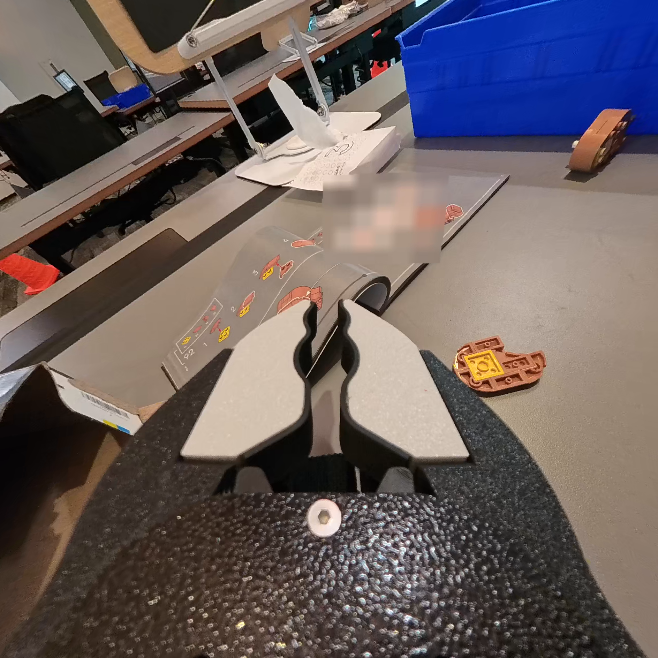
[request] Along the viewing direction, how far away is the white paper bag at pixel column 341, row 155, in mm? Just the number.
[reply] 340
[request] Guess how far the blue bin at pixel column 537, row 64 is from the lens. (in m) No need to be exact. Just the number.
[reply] 0.25
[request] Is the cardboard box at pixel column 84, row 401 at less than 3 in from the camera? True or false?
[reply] false
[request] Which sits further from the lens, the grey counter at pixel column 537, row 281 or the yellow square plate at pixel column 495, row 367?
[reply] grey counter
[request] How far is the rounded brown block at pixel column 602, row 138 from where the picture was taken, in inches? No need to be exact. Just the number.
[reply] 9
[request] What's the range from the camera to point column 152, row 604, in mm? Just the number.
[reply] 40
